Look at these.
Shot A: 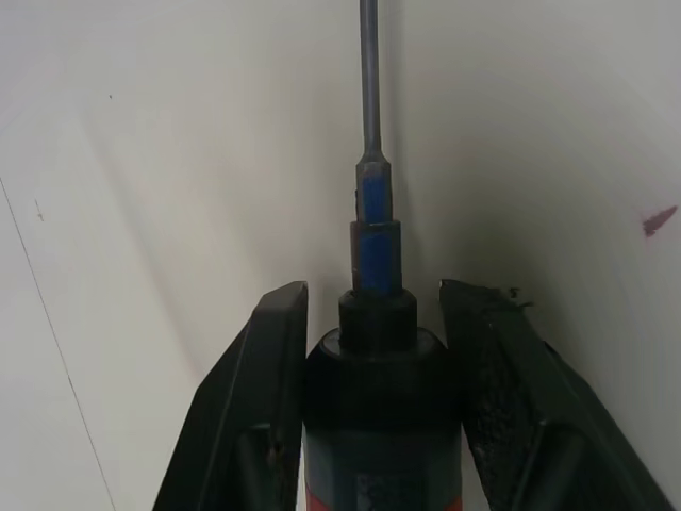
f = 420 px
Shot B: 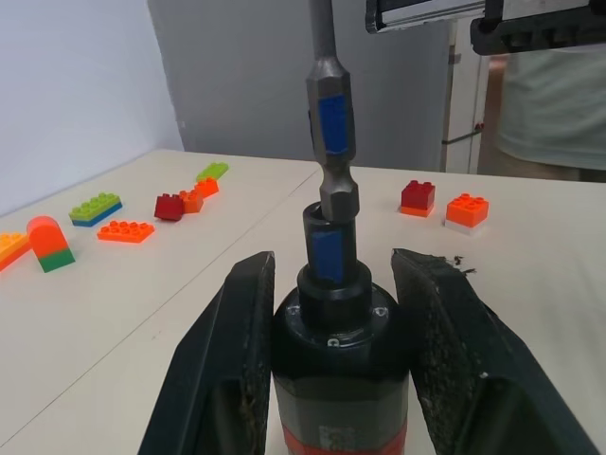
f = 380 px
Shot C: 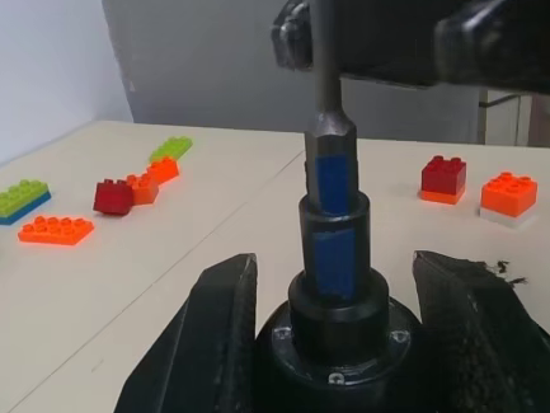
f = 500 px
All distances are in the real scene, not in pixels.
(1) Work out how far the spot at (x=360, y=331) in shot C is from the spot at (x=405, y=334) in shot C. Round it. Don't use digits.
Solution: One centimetre.
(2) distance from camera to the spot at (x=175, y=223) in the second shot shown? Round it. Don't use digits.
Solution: Forty-five centimetres.
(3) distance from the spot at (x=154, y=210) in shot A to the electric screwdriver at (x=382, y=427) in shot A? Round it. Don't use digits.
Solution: Eleven centimetres.
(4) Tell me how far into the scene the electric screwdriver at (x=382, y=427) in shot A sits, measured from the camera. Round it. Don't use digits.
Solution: Seven centimetres.
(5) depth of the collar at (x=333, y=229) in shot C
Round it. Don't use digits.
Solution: Seven centimetres.
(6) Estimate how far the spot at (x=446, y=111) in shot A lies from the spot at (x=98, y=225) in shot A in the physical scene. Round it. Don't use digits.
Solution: Thirteen centimetres.
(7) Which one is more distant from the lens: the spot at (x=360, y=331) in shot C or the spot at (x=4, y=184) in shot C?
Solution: The spot at (x=4, y=184) in shot C.
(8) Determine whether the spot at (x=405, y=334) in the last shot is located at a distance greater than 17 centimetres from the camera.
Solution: No.
